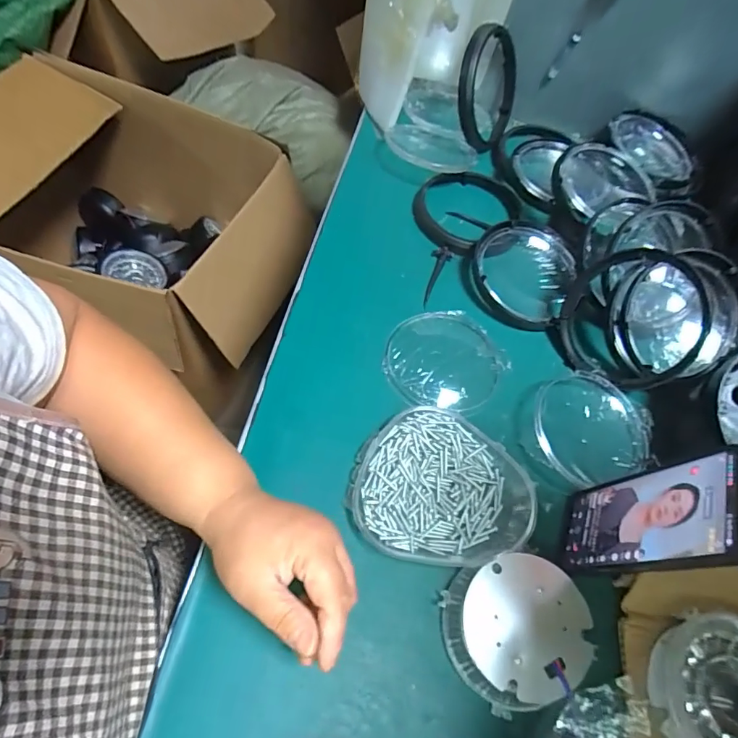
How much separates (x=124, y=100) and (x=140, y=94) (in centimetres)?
5.0

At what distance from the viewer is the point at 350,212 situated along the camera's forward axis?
2.648 feet

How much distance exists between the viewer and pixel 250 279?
4.089 ft

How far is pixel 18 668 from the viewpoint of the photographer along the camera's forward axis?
21.5 cm

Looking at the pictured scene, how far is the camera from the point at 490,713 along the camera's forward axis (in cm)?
33.5

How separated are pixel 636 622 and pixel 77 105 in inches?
57.11

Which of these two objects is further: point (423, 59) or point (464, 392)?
point (423, 59)

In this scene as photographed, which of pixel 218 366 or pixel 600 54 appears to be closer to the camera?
pixel 600 54

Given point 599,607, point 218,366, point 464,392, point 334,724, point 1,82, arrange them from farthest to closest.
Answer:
point 1,82
point 218,366
point 464,392
point 599,607
point 334,724

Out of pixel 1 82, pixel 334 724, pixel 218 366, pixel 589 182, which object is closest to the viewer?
pixel 334 724

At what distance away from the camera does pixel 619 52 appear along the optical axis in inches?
26.65

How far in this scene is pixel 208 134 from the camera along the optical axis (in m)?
1.10

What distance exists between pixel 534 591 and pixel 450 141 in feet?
1.93

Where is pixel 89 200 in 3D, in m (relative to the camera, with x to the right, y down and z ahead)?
(-0.744, -0.442, 1.328)

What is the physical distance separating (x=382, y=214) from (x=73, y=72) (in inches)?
34.36

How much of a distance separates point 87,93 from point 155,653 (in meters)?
1.26

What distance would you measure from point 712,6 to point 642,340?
44.5cm

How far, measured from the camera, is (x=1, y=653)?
0.689 ft

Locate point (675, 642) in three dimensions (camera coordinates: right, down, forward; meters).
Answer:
(0.239, 0.214, 0.350)

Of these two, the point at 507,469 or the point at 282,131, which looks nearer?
the point at 507,469

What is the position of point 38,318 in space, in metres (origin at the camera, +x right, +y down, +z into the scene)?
(-0.218, -0.032, 0.323)

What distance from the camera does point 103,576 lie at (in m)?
0.27

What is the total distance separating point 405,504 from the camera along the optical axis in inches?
15.75
